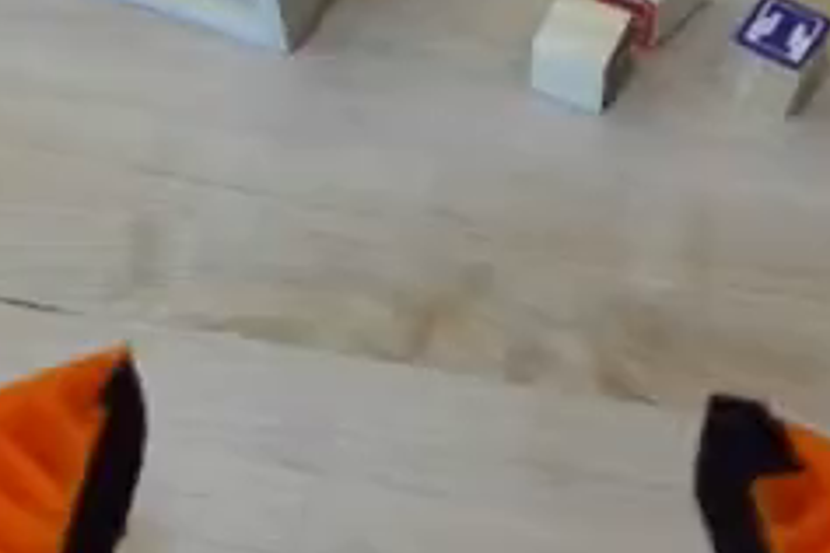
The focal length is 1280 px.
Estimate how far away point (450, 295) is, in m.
0.472
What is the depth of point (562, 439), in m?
0.446
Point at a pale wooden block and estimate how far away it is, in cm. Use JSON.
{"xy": [583, 40], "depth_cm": 48.2}
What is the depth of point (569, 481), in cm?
43.8
